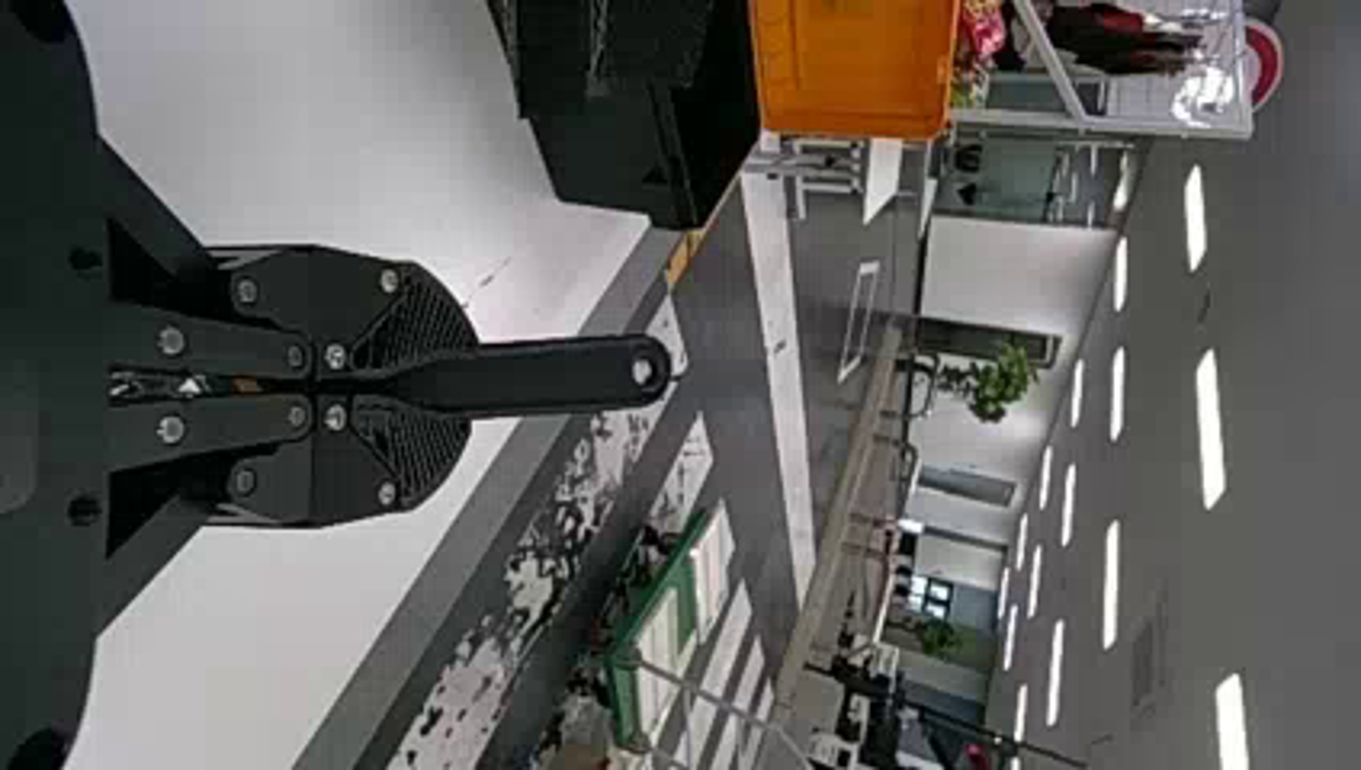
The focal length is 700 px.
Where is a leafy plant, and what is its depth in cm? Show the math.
Pixel: (993, 383)
Endpoints: (967, 400), (1013, 347)
Apparent size = sqrt((1013 - 967)^2 + (400 - 347)^2) = 70 px
Real size ≈ 84.4 cm
Distance from the camera = focal length * real size / apparent size = 700 * 84.4 / 70 = 844.0 cm
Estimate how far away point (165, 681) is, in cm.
38.8
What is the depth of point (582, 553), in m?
2.435
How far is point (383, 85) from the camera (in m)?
0.454
